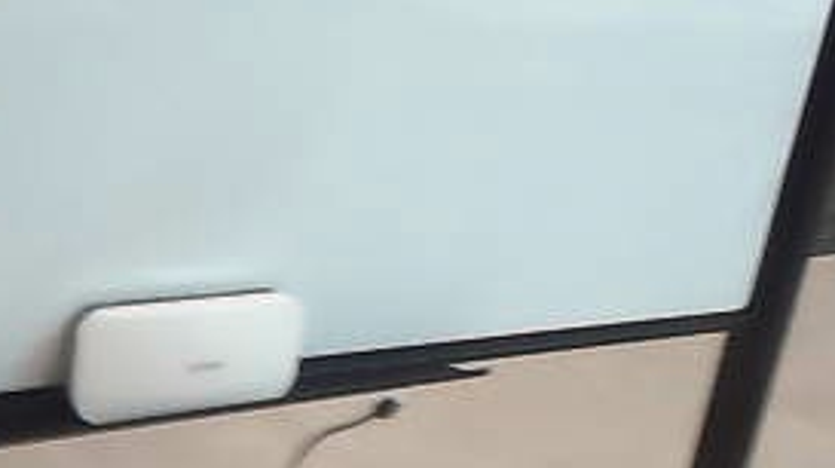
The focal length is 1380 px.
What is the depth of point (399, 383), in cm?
83.7
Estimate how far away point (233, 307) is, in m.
0.737
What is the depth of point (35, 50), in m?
0.649
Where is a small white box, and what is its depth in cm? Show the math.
Position in the image: (151, 359)
Opposite edges: (179, 301), (191, 408)
Size in the image = √((191 - 179)² + (408 - 301)²) = 108 px
Actual size ≈ 5.8 cm
Depth = focal length × actual size / size in the image = 1380 × 5.8 / 108 = 74.1 cm
